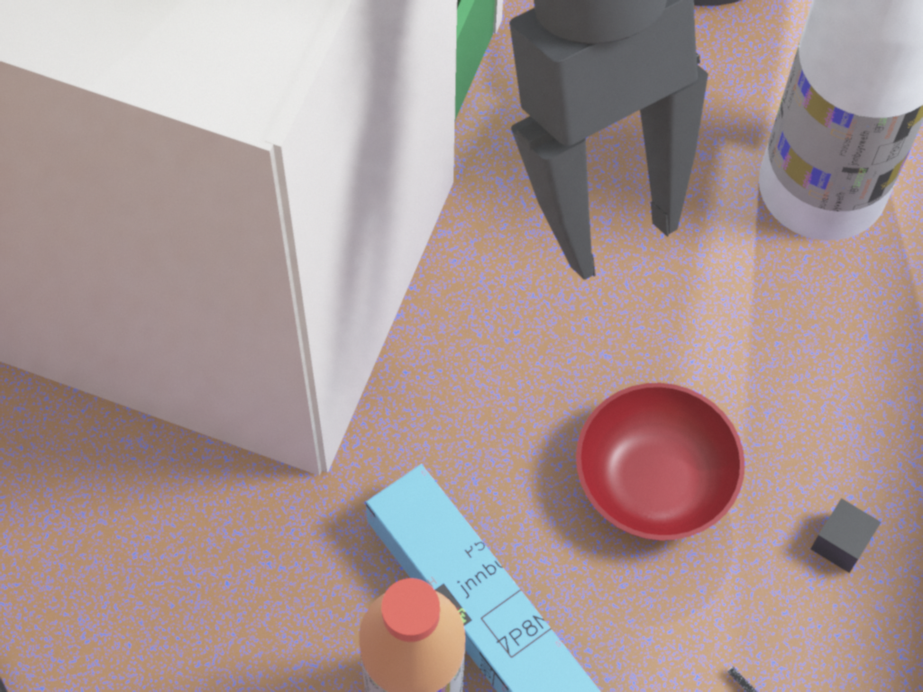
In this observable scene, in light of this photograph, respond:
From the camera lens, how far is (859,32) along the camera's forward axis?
1.057 m

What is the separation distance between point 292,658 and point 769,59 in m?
0.536

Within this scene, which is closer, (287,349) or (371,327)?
(287,349)

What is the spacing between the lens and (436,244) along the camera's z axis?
1257mm

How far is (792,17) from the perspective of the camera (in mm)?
1338

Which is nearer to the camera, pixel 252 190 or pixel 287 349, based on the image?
pixel 252 190

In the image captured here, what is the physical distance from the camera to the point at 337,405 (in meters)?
1.146

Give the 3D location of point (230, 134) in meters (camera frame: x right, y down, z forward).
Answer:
(-0.102, -0.093, 0.829)

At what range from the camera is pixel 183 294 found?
1.006 m

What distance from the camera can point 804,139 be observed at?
117.4 centimetres

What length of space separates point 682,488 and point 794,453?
0.077 metres

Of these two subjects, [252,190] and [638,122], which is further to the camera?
[638,122]

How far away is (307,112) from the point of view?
850 millimetres

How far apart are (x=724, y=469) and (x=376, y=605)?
27.4 cm

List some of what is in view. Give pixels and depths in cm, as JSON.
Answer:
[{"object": "bottle", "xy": [412, 641], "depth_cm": 96.8}]

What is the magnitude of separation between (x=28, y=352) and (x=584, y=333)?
1.168ft

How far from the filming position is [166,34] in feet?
2.791

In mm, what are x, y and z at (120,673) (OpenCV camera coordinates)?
(-205, 197, 1131)
